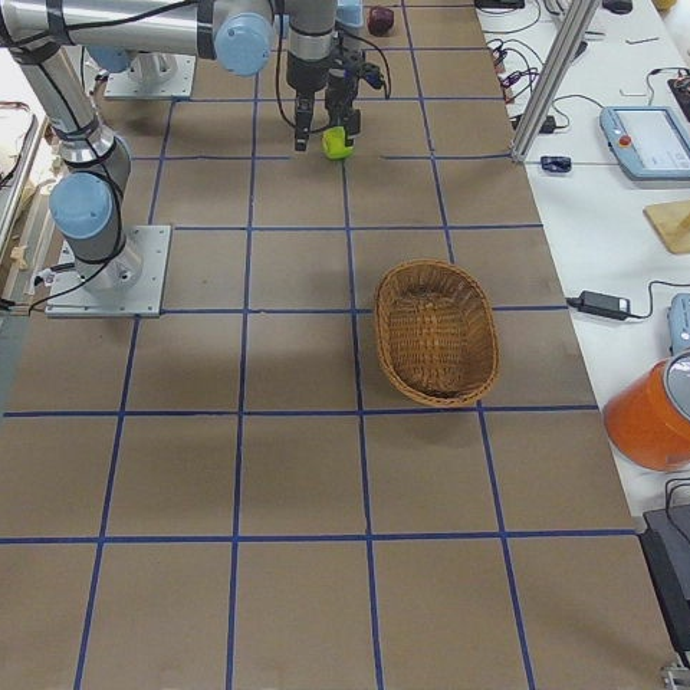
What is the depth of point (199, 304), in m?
1.194
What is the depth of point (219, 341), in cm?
114.7
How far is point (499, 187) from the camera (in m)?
1.364
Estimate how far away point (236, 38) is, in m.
0.705
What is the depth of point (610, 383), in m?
1.176
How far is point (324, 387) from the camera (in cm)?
108.9
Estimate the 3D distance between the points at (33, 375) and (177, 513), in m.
0.433
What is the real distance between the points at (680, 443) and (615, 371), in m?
0.267
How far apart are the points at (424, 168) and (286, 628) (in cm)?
112.2
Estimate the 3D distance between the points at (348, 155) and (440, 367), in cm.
64.5
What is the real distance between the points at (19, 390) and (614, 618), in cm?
117.1
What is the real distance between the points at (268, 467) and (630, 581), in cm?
65.5
